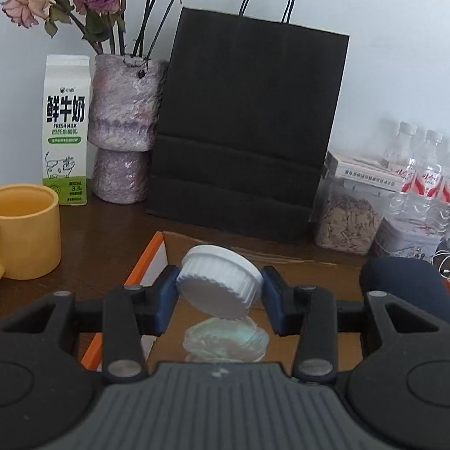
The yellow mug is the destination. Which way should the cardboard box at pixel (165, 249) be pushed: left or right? Left.
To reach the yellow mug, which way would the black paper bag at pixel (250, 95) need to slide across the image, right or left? Left.
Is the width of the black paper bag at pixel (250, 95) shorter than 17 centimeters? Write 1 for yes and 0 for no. 0
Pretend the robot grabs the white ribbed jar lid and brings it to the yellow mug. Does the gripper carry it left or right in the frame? Left.
